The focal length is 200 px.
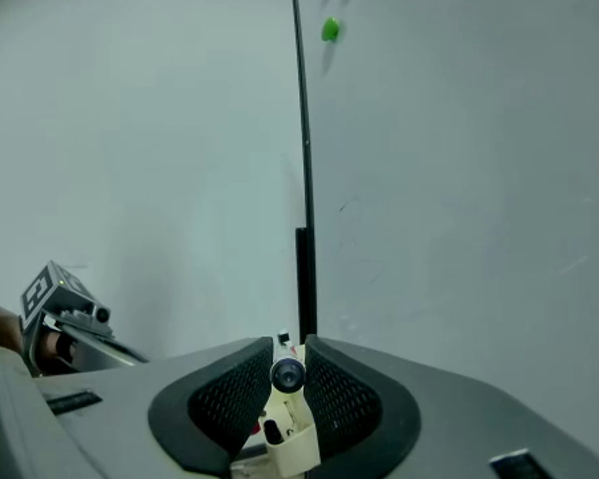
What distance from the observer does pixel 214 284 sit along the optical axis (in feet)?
2.047

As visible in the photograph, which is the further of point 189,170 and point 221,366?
point 189,170

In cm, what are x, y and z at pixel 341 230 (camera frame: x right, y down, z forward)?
(4.2, -0.9, 19.9)

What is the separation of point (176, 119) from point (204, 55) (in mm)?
295

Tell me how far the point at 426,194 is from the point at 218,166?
0.639 meters

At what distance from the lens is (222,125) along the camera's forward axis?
59.8 centimetres

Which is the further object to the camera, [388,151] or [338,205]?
[338,205]

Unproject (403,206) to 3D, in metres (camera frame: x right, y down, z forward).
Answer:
(0.069, -0.021, 0.123)

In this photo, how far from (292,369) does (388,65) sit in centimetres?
20.6

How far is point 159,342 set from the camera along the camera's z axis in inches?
21.76

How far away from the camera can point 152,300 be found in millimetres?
544

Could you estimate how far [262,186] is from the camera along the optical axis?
66.8 centimetres

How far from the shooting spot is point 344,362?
0.073 metres

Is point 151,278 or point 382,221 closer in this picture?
point 382,221

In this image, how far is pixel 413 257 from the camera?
120 mm

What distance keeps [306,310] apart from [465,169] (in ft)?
0.820

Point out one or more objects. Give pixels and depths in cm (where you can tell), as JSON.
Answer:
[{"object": "marker", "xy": [286, 373], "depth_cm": 9.6}, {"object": "holder", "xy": [289, 439]}]

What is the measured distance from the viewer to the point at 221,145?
1.980 feet
